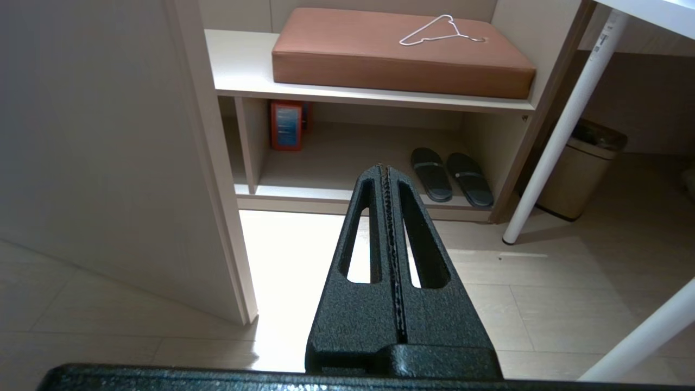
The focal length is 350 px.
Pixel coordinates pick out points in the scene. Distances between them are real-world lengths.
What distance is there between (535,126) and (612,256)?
0.493 m

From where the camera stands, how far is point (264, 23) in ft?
4.092

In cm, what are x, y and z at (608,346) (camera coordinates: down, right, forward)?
(36.7, 63.5, 84.5)

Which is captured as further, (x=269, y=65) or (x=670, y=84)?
(x=670, y=84)

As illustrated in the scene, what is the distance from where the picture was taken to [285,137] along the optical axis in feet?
4.189

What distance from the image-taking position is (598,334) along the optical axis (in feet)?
2.855

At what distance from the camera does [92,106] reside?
1.766 ft

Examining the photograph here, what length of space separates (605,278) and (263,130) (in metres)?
1.136

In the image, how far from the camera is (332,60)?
892mm

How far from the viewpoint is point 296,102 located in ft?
3.901

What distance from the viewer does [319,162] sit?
126.9 cm

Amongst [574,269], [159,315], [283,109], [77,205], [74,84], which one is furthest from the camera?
[283,109]

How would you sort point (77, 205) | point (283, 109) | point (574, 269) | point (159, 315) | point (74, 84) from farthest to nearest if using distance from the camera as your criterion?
point (283, 109) → point (574, 269) → point (159, 315) → point (77, 205) → point (74, 84)

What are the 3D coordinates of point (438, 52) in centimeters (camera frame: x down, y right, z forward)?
(-37.9, 24.2, 92.8)

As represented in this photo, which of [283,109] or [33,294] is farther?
[283,109]

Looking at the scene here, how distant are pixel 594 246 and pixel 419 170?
0.589 metres

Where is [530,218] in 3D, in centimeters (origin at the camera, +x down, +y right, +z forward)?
(7.4, 61.1, 116.8)

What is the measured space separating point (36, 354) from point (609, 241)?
156.7 cm

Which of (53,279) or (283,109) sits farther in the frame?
(283,109)

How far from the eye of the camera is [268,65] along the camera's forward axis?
1.022m

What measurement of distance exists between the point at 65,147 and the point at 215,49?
0.599 meters

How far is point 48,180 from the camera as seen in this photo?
721 millimetres

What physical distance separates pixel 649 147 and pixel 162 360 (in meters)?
1.969
